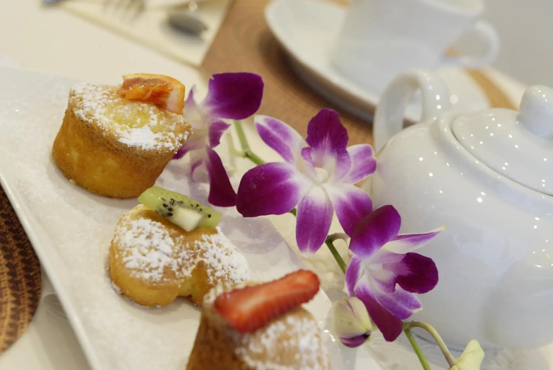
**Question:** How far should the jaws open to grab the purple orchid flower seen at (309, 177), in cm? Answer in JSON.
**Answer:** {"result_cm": 5.6}

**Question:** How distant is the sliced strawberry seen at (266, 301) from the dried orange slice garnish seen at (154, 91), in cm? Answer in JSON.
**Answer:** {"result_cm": 11.1}

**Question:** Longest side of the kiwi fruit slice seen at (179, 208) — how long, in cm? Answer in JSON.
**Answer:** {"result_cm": 3.1}

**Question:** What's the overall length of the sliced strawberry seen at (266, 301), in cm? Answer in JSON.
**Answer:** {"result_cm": 3.2}

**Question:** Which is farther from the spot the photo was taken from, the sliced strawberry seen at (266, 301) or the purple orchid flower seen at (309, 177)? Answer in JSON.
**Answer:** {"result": "purple orchid flower"}

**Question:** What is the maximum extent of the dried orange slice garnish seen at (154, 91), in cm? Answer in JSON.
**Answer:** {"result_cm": 2.6}

